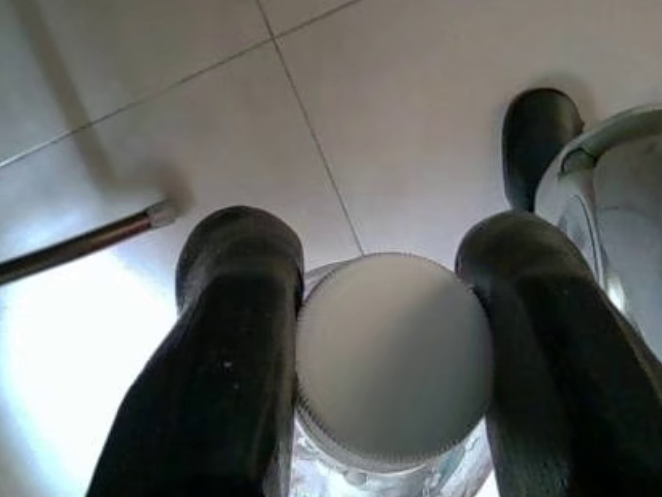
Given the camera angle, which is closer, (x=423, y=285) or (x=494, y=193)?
(x=423, y=285)

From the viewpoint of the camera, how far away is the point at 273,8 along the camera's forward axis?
60.2 centimetres

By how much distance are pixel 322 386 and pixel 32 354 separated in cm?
79.7

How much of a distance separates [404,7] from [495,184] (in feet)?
0.605

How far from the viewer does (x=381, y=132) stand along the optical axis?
62.1 centimetres

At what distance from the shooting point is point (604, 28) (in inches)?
21.78

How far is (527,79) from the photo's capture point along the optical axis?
1.900 feet

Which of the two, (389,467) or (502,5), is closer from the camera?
(389,467)

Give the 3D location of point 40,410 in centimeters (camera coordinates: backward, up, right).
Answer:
(-82.1, -19.8, -35.5)

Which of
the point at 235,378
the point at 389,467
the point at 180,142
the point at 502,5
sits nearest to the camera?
the point at 235,378

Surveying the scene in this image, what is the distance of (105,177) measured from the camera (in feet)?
2.272

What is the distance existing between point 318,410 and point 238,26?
1.929 feet

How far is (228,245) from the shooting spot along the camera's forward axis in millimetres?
86

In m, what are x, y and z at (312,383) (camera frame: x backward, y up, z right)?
(-0.080, -0.016, -0.002)

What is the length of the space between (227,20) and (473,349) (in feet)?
1.934

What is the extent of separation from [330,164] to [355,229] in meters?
0.070

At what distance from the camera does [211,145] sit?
0.659 meters

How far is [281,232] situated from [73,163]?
0.662 m

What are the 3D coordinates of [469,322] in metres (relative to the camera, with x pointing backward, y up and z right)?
(-0.085, -0.009, 0.018)

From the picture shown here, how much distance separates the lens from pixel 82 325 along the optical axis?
76.3 cm

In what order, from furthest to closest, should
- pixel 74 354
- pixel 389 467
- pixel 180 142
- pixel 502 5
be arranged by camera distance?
1. pixel 74 354
2. pixel 180 142
3. pixel 502 5
4. pixel 389 467

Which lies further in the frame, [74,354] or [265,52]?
[74,354]

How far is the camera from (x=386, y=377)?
0.081m
